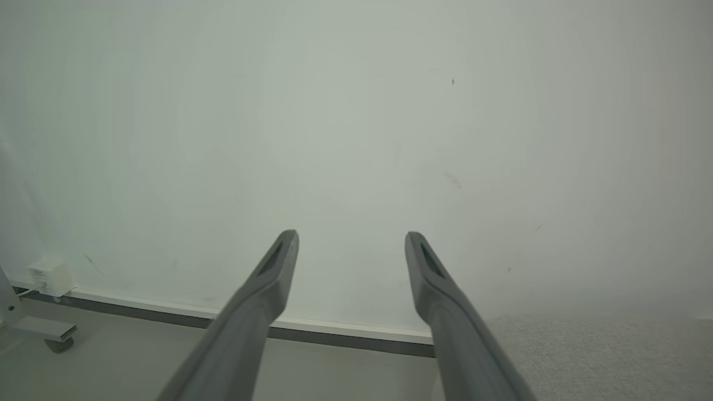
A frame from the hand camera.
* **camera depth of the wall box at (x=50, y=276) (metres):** 0.681
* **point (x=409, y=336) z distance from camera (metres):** 0.623
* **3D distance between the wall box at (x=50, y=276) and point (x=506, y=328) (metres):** 1.054
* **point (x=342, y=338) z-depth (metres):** 0.660
